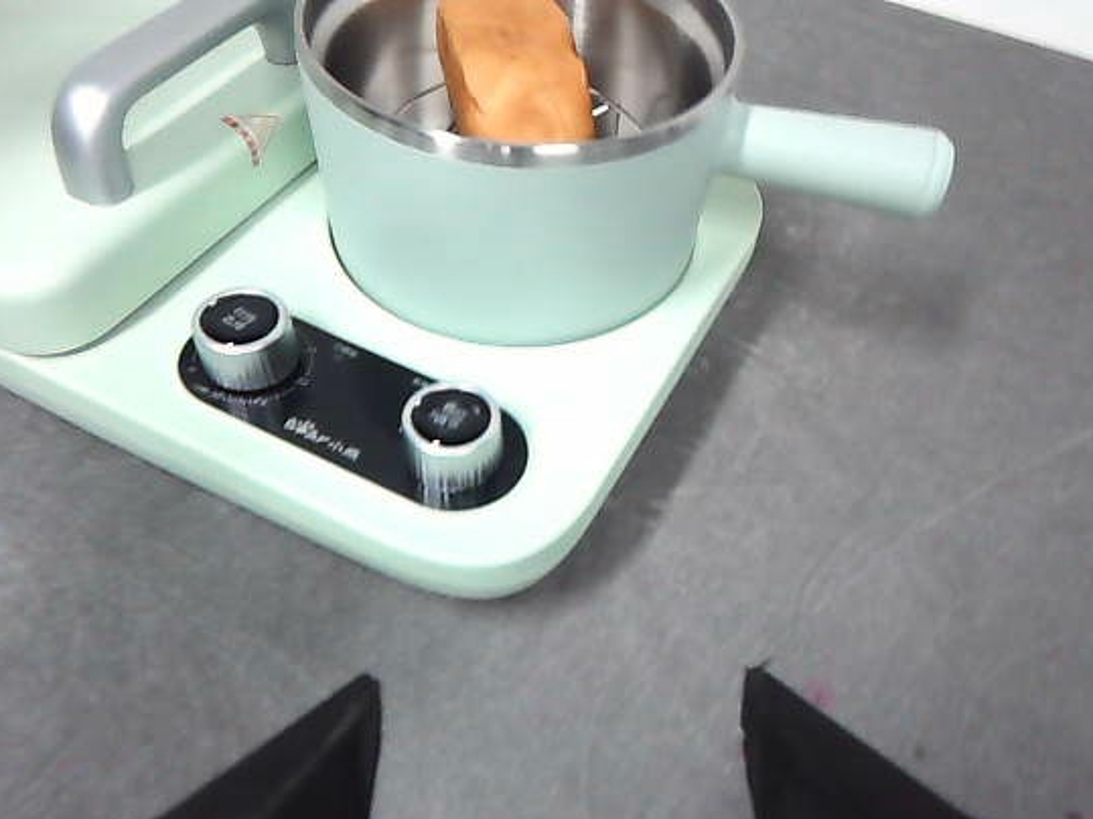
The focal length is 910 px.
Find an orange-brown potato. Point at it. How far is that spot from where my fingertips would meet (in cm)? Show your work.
Where the fingertips would meet: pixel (567, 702), depth ≈ 12.3 cm
Orange-brown potato: pixel (514, 67), depth ≈ 32.0 cm
Forward = object depth − fingertip depth = 32.0 − 12.3 = 19.7 cm
Right of the fingertips ≈ -1.7 cm
Down from the fingertips ≈ -17.5 cm
Straight-line distance = √(forward² + right² + down²) = √(19.7² + (-1.7)² + (-17.5)²) = 26.4 cm
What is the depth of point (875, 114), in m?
0.559
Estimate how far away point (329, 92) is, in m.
0.296
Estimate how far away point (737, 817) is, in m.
0.304
